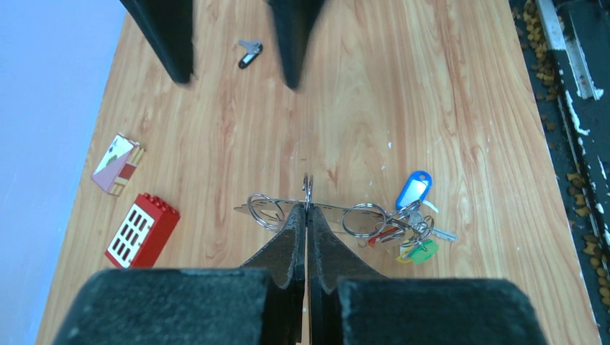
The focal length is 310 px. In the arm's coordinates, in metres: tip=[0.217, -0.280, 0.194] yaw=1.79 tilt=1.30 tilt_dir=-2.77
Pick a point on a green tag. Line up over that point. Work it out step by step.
Green tag: pixel (422, 253)
Going straight down, the gripper lands at: (394, 254)
Error right in the image: about 0.027 m
Error up in the image: about 0.000 m
Image right, in the arm's axes = (cos(yaw), sin(yaw)) = (cos(1.79), sin(1.79)) = (-0.217, 0.976)
Image up, in the arm's axes = (-sin(yaw), cos(yaw)) = (-0.976, -0.217)
Move = error right * image right + error up * image up = 0.027 * (-0.217, 0.976) + 0.000 * (-0.976, -0.217) = (-0.006, 0.026) m
New position = tip + move = (0.217, -0.280) + (-0.006, 0.026) = (0.211, -0.254) m
Length of the move = sqrt((-0.006)^2 + 0.026^2) = 0.027 m
Lined up to begin with (within 0.02 m)? 0.027 >= 0.02, so no
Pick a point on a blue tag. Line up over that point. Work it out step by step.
Blue tag: pixel (418, 185)
Going straight down, the gripper lands at: (394, 254)
Error right in the image: about 0.032 m
Error up in the image: about 0.061 m
Image right, in the arm's axes = (cos(yaw), sin(yaw)) = (cos(1.79), sin(1.79)) = (-0.217, 0.976)
Image up, in the arm's axes = (-sin(yaw), cos(yaw)) = (-0.976, -0.217)
Move = error right * image right + error up * image up = 0.032 * (-0.217, 0.976) + 0.061 * (-0.976, -0.217) = (-0.066, 0.018) m
New position = tip + move = (0.217, -0.280) + (-0.066, 0.018) = (0.151, -0.262) m
Length of the move = sqrt((-0.066)^2 + 0.018^2) = 0.068 m
Lined up to begin with (within 0.02 m)? 0.068 >= 0.02, so no
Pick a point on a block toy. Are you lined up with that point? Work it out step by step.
Block toy: pixel (136, 246)
Going straight down, the gripper lands at: (394, 254)
Error right in the image: about -0.322 m
Error up in the image: about 0.021 m
Image right, in the arm's axes = (cos(yaw), sin(yaw)) = (cos(1.79), sin(1.79)) = (-0.217, 0.976)
Image up, in the arm's axes = (-sin(yaw), cos(yaw)) = (-0.976, -0.217)
Move = error right * image right + error up * image up = -0.322 * (-0.217, 0.976) + 0.021 * (-0.976, -0.217) = (0.049, -0.319) m
New position = tip + move = (0.217, -0.280) + (0.049, -0.319) = (0.266, -0.599) m
Length of the move = sqrt(0.049^2 + (-0.319)^2) = 0.323 m
Lined up (within 0.02 m)? 0.323 >= 0.02, so no
